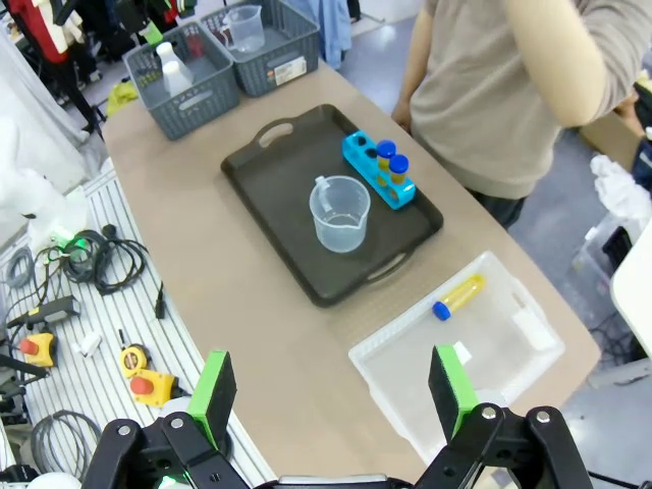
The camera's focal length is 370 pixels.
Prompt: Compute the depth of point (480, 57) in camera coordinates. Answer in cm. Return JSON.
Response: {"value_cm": 54.9}

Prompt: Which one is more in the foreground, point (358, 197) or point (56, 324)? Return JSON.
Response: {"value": "point (358, 197)"}

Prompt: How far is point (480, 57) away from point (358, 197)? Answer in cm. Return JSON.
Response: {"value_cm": 33.7}

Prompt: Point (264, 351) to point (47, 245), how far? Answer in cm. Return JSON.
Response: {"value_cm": 69.2}

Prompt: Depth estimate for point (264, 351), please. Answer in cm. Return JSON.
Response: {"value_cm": 60.5}

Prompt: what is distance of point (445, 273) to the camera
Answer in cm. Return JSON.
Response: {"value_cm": 64.0}

